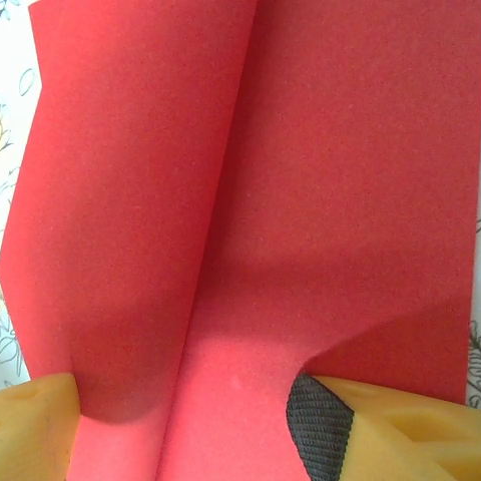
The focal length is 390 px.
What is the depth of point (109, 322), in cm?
9.0
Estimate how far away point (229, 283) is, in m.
0.092
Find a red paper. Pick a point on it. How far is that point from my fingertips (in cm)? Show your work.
Where the fingertips would meet: at (195, 389), depth: about 9.3 cm
Red paper: at (340, 225), depth: about 7.8 cm
Ahead = object depth - fingertip depth = 7.8 - 9.3 = -1.5 cm
Right of the fingertips: about 2.9 cm
Down from the fingertips: about -3.8 cm
Total distance = sqrt(ahead^2 + right^2 + down^2) = sqrt((-1.5)^2 + 2.9^2 + (-3.8)^2) = 5.0 cm
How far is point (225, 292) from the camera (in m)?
0.093
